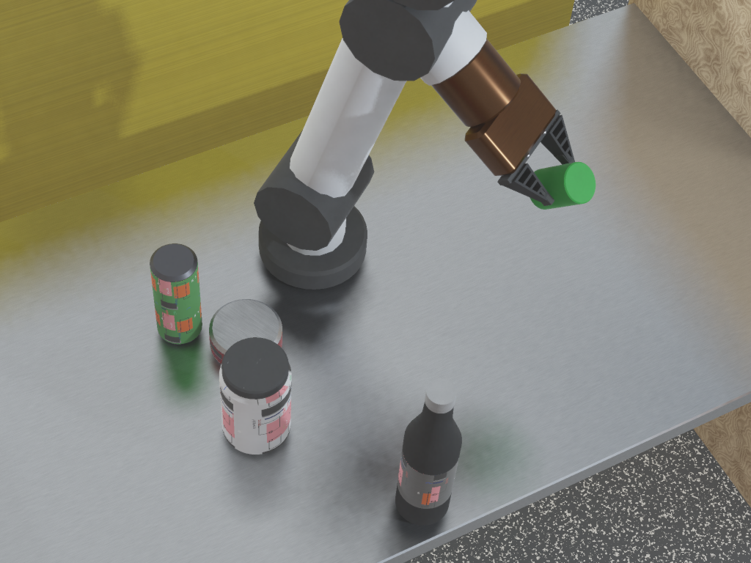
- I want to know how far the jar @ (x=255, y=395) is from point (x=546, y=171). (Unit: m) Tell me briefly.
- Straight line: 0.38 m.
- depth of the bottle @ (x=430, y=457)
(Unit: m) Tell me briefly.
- About 1.47 m.
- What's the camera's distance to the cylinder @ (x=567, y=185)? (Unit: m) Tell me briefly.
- 1.47 m from the camera.
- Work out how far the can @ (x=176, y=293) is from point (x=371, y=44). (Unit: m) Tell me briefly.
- I get 0.39 m.
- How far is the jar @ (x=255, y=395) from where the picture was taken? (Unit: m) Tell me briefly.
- The depth is 1.53 m.
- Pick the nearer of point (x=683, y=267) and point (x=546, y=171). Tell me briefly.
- It's point (x=546, y=171).
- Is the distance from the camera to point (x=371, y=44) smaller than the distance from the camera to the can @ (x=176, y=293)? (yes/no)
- yes
